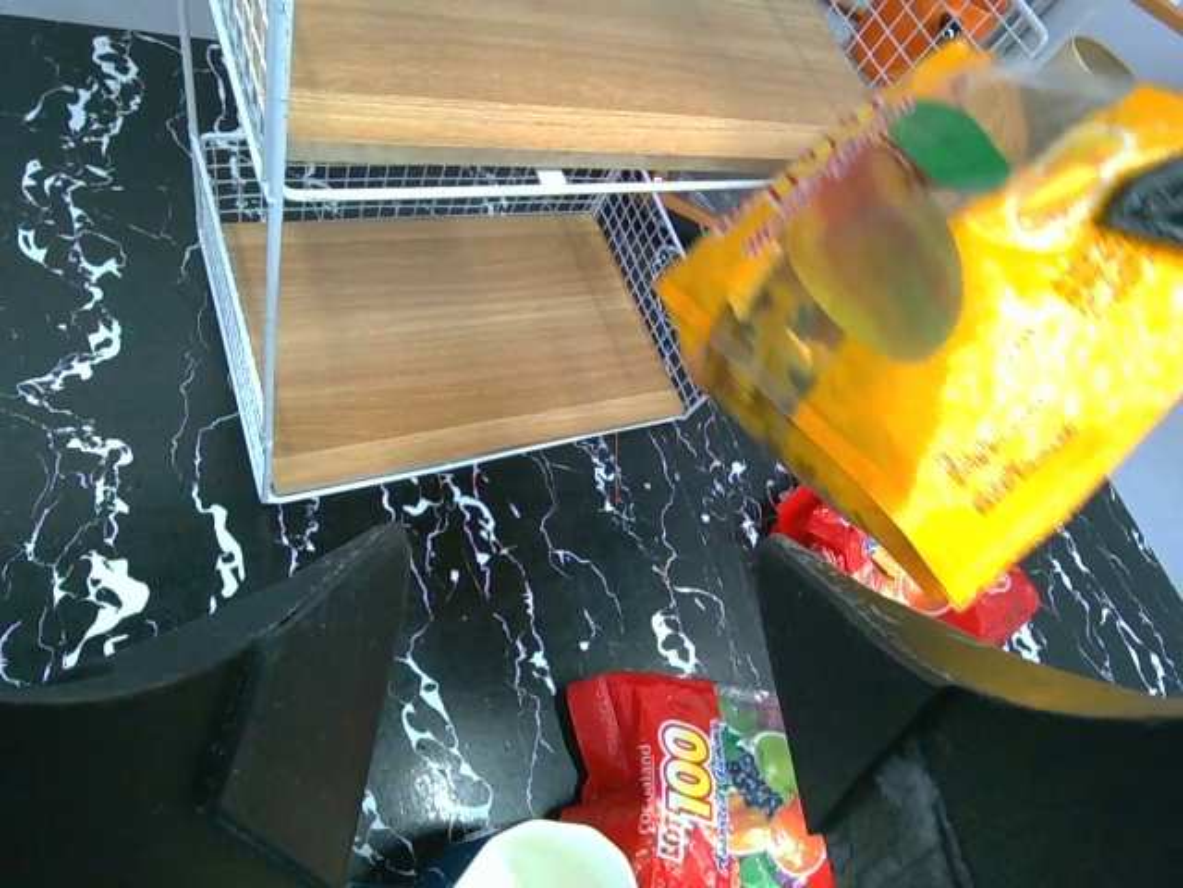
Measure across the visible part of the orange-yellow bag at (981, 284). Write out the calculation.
Actual size ≈ 12.6 cm
Edges: (837, 132), (1133, 445)
Size in the image = √((1133 − 837)² + (445 − 132)²) = 431 px
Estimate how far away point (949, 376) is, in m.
0.18
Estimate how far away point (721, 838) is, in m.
0.36
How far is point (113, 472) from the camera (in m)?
0.38
